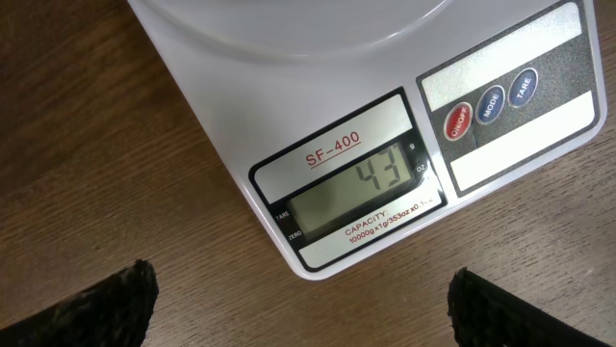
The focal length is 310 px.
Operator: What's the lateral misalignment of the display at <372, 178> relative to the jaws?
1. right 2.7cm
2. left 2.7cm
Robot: 1
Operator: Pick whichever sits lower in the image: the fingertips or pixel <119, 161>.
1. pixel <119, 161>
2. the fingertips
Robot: 2
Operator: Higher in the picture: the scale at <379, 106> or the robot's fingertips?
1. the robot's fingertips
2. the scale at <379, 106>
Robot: 2
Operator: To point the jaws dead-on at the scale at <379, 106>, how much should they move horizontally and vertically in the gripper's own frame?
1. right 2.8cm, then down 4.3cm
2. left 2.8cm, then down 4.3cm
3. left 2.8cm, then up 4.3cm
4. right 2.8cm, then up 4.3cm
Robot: 4
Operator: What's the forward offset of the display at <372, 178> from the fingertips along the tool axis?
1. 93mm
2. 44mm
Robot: 2
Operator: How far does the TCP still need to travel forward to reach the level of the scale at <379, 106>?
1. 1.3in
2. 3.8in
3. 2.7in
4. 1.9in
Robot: 4
